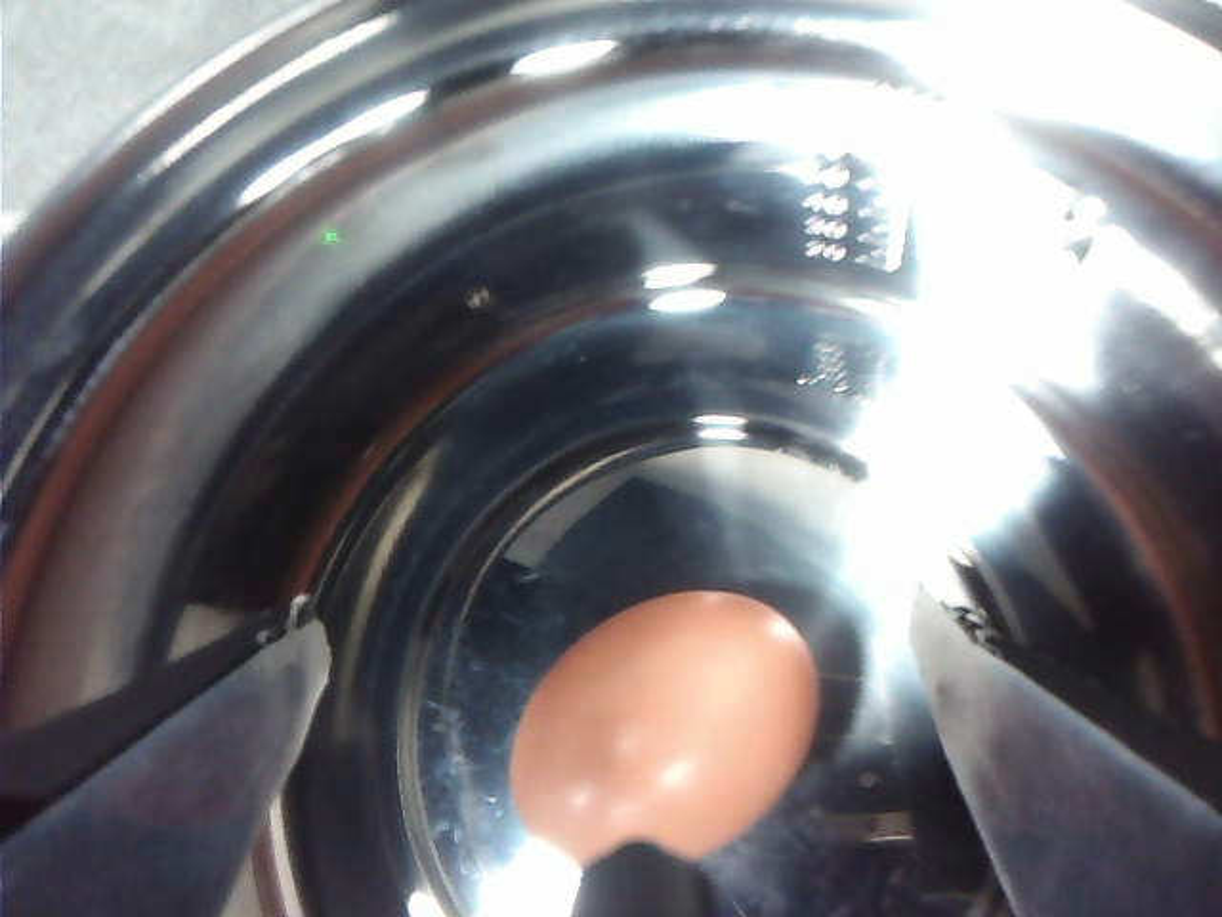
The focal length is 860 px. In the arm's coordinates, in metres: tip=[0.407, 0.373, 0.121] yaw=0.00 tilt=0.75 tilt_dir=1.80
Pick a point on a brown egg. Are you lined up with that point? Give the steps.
Brown egg: pixel (667, 719)
Where the gripper would land if lowered vertically: (635, 630)
Offset right in the picture ~ 0.005 m
Offset up in the picture ~ -0.014 m
Picture right, in the arm's axes = (cos(yaw), sin(yaw)) = (cos(0.00), sin(0.00)) = (1.000, 0.000)
Picture up, in the arm's axes = (-sin(yaw), cos(yaw)) = (0.000, 1.000)
Move = offset right * picture right + offset up * picture up = 0.005 * (1.000, 0.000) + (-0.014) * (0.000, 1.000) = (0.005, -0.014) m
Target = tip + move = (0.407, 0.373) + (0.005, -0.014) = (0.412, 0.359) m
Length of the move = sqrt(0.005**2 + (-0.014)**2) = 0.015 m
Lined up (within 0.02 m)? 0.015 < 0.02, so yes
